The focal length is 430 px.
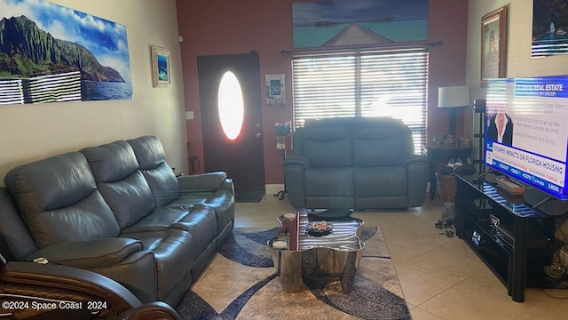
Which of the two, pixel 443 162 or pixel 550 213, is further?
pixel 443 162

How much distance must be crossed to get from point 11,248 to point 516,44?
434cm

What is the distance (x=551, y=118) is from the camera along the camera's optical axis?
9.07 feet

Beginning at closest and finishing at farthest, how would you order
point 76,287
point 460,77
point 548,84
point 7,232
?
point 76,287
point 7,232
point 548,84
point 460,77

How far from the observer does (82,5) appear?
3689mm

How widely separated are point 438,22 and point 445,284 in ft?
12.2

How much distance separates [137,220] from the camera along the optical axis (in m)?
3.38

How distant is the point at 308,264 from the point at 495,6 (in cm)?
350

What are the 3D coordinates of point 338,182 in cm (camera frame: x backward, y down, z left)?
(-482, 26, -62)

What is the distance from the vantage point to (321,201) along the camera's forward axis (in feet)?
16.0

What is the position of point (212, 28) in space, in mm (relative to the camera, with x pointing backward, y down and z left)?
(-5922, -1831, 992)

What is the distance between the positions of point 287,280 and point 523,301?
1541 mm

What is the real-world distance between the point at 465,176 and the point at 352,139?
5.69 ft

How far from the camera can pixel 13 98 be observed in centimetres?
290

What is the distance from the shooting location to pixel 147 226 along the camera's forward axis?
3.21 metres

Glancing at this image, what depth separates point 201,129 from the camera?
6.20 metres

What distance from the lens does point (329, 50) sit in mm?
5734

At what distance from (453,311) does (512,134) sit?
57.8 inches

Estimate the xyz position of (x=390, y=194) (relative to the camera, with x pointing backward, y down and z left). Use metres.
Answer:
(-4.79, 0.38, -1.19)

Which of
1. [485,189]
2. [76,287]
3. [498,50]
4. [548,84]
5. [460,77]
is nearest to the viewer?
[76,287]

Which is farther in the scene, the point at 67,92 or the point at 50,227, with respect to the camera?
the point at 67,92

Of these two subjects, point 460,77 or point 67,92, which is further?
point 460,77

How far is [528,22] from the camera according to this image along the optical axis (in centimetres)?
373
